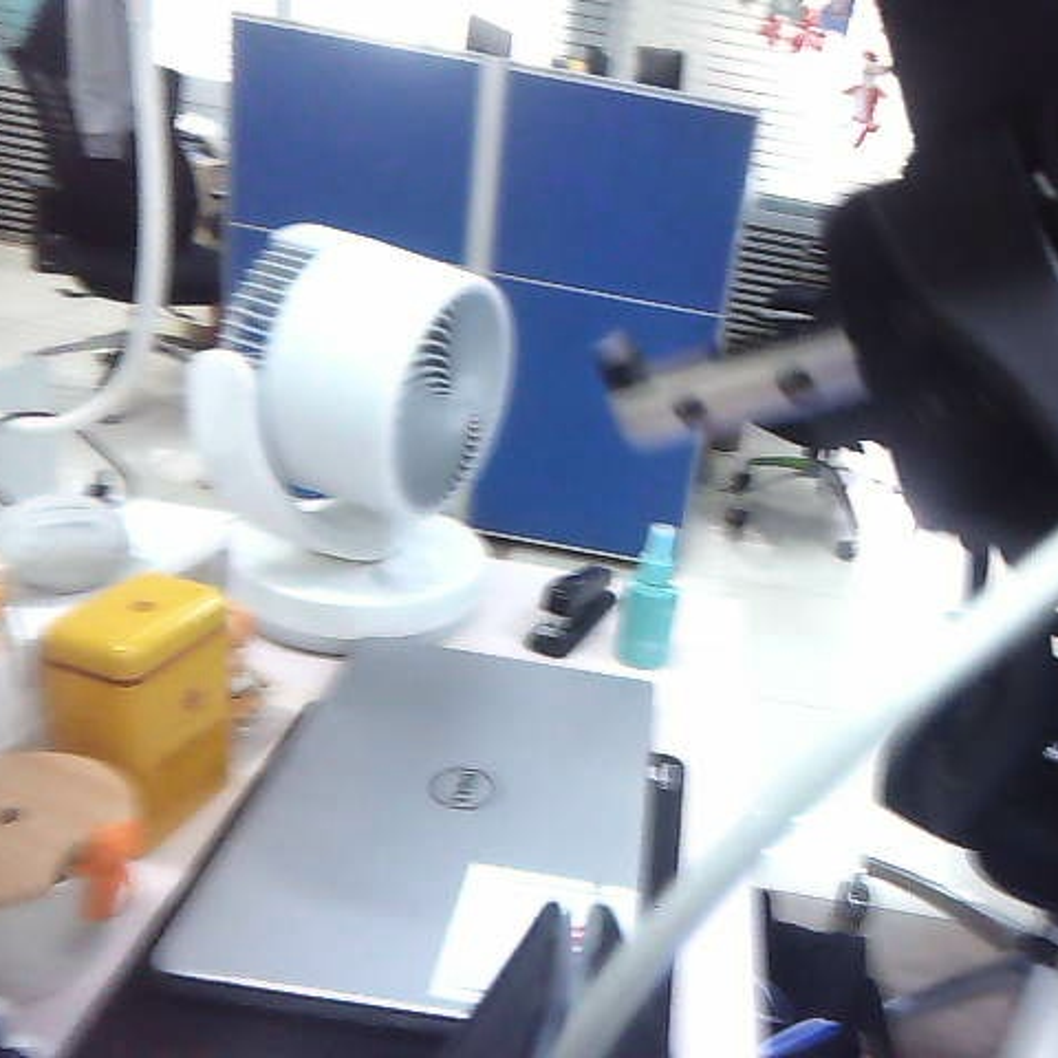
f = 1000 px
### If the image were rotated a full 360 degrees, which side would the fan be on, right or left?
A) left
B) right
A

### Moving the fan away from the photo's centre by pushing: which side is the pusher on, right or left?
A) right
B) left
A

### Cropping away the upper part of the picture bit by bit, which of the fan or the laptop is the last to remain?
A) the laptop
B) the fan
A

### Sweeping a ruler's edge top-to-bottom across the picture, which object does it meet first, the laptop or the fan?
A) the fan
B) the laptop
A

